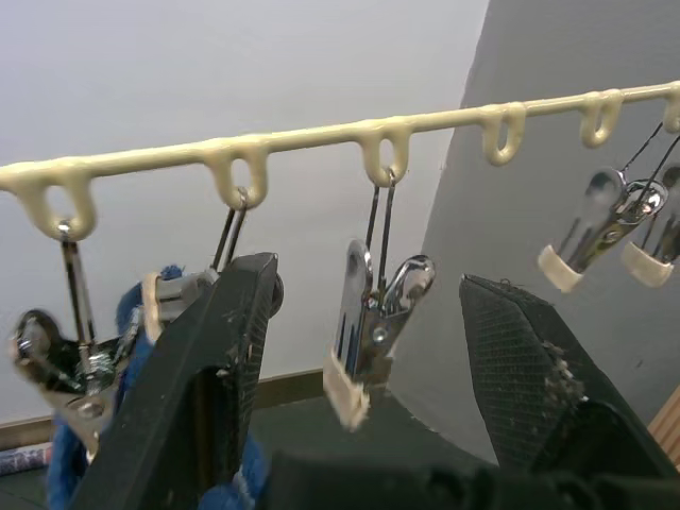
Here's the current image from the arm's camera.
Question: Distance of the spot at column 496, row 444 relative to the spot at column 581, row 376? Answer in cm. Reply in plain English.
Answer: ~2.5 centimeters

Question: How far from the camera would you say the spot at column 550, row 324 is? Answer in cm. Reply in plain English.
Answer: Somewhere near 7.6 centimeters.

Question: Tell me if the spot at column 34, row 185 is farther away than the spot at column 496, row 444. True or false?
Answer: true

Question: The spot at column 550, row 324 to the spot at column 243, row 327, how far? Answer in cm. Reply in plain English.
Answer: Just about 5.5 centimeters.

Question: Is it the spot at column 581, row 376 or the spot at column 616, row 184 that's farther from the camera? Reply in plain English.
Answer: That would be the spot at column 616, row 184.

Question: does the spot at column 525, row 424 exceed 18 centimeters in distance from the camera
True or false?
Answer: false

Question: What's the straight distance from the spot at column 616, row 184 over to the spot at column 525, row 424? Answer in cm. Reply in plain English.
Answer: It's about 16.8 centimeters.

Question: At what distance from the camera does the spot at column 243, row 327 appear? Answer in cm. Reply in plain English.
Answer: 7.0 centimeters.

